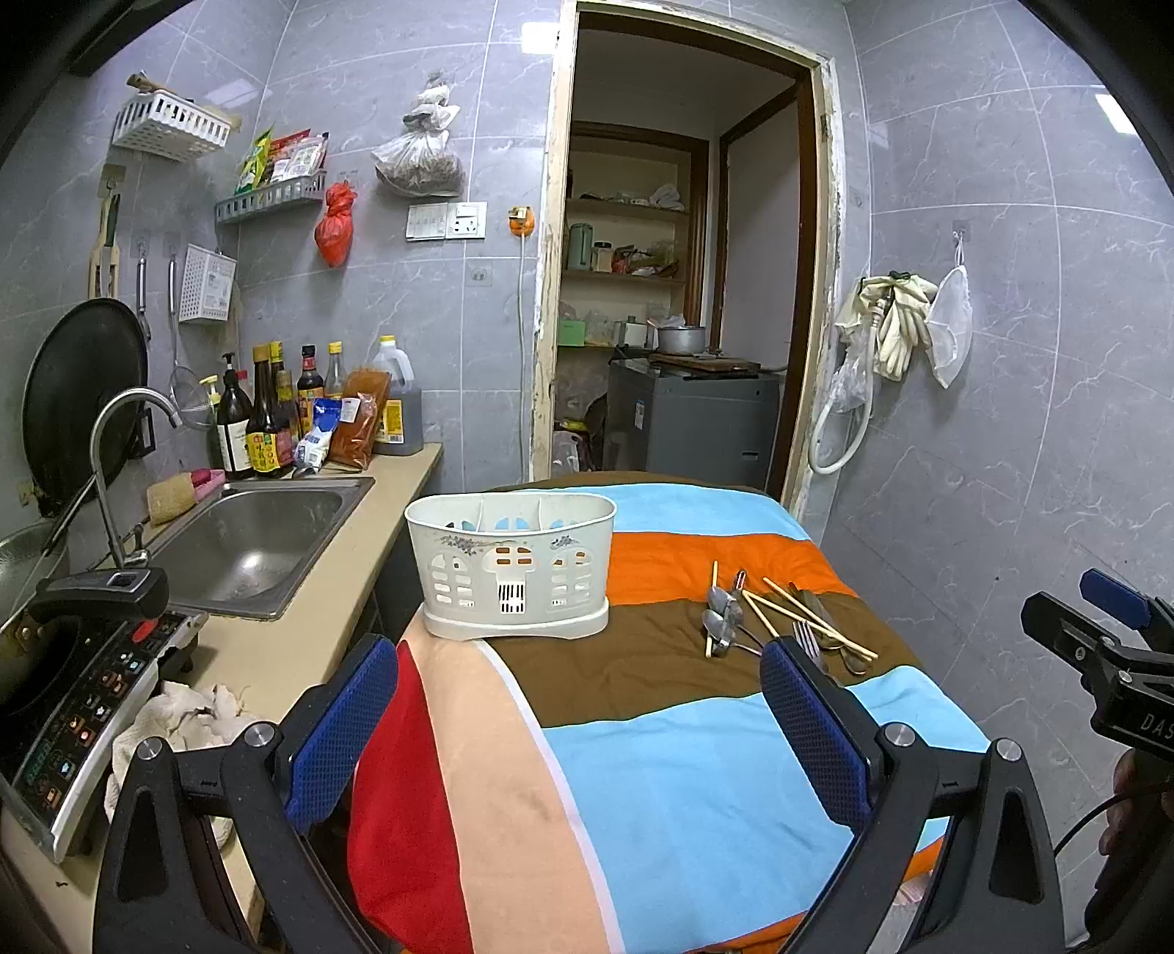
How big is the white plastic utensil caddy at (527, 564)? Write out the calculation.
Physical span ≈ 17.2 cm
Edges: (417, 566), (607, 563)
Span in the image = √((607 − 417)² + (566 − 563)²) = 190 px
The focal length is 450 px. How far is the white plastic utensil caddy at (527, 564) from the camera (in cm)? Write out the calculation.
Distance from the camera = focal length × physical span ÷ span in the image = 450 × 17.2 ÷ 190 = 40.7 cm
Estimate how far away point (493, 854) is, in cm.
21.8
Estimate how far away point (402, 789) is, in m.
0.253
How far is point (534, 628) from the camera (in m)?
0.414
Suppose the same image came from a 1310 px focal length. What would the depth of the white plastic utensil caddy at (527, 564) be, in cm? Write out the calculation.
Distance from the camera = focal length × physical span ÷ span in the image = 1310 × 17.2 ÷ 190 = 118.6 cm
